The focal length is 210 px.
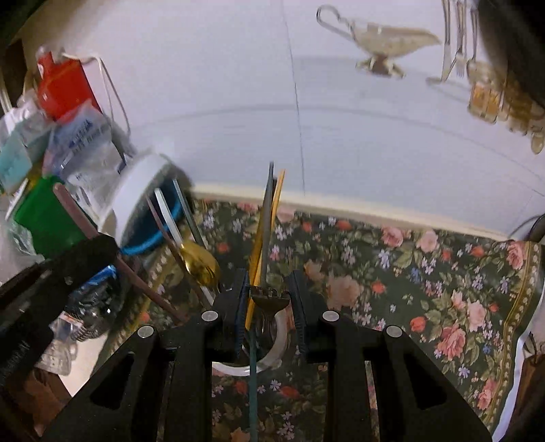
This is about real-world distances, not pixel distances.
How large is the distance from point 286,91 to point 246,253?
0.822ft

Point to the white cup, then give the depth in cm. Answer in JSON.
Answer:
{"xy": [274, 353], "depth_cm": 16.5}

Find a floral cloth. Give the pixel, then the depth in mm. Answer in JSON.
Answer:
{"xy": [391, 272], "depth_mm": 277}

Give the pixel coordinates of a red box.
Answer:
[62, 86]

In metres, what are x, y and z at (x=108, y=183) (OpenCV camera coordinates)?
(-0.275, -0.073, 0.285)

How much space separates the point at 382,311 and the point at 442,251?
6.14 inches

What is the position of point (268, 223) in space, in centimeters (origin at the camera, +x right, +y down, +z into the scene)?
(0.2, -0.1, 16.7)

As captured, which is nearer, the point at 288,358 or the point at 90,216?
the point at 288,358

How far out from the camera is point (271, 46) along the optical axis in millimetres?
170

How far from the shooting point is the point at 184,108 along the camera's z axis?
0.27 metres

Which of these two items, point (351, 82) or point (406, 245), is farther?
point (406, 245)

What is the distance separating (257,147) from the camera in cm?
29.7

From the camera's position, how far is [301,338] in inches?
3.00

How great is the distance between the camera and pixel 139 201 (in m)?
0.27

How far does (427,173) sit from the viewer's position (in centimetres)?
22.1

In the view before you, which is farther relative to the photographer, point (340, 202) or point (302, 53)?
point (340, 202)

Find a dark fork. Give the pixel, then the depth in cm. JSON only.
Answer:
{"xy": [270, 302], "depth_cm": 11.2}

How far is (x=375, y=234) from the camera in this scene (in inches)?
12.31

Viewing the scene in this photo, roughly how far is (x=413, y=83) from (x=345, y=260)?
0.27 m

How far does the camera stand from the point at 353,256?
0.31 metres

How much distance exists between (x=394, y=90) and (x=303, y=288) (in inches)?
8.83

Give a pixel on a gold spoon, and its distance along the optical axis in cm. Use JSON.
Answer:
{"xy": [201, 263], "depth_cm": 18.6}
